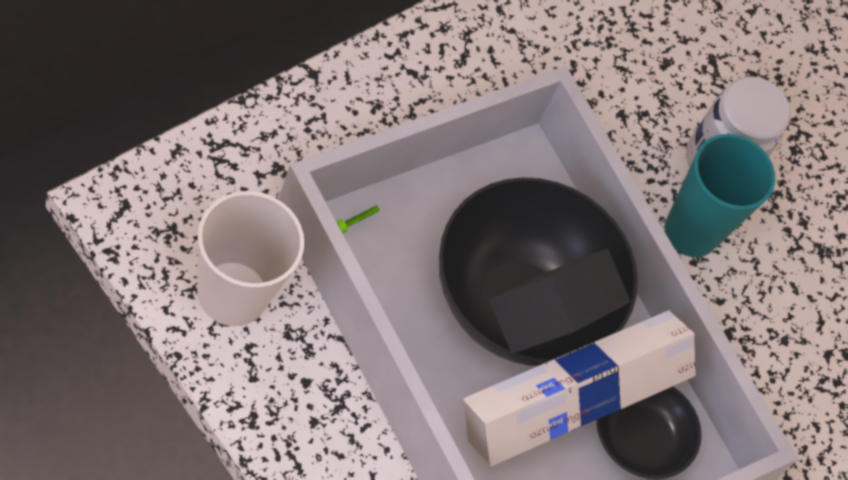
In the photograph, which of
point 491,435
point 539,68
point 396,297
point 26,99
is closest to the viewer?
point 491,435

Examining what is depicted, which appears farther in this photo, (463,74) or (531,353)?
(463,74)

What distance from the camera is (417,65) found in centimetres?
190.3

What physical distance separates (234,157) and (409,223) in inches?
6.07

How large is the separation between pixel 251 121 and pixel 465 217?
7.90 inches

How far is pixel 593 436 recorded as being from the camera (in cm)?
177.7

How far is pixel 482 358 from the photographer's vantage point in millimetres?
1787

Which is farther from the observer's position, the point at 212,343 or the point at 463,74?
the point at 463,74

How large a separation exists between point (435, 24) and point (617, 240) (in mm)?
269

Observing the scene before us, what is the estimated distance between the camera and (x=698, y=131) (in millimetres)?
1888

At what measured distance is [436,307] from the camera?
5.901 ft

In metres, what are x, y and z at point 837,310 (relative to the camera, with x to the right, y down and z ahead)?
(0.352, 0.060, 1.884)

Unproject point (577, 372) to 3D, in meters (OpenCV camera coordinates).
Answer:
(0.119, 0.102, 1.709)

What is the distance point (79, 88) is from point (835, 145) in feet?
3.17

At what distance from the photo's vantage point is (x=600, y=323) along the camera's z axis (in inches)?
70.68

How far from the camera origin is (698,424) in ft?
5.84

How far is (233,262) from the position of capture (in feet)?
5.82
